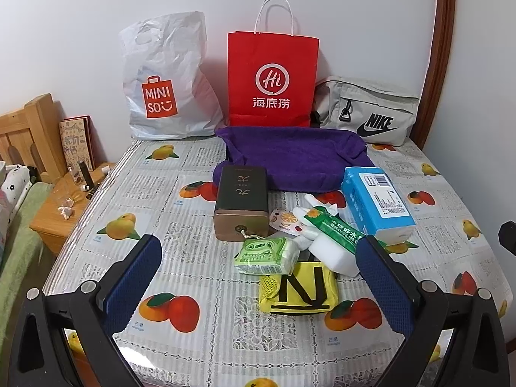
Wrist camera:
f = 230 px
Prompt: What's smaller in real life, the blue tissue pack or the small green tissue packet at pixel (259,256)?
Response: small green tissue packet

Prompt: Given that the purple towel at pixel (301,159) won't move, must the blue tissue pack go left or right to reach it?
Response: left

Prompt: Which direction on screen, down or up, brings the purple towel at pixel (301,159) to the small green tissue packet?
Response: down

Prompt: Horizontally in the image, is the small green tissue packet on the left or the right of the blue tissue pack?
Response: left

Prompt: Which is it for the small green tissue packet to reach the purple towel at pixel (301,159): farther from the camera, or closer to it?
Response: farther

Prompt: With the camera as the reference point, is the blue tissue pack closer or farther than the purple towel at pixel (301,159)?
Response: closer

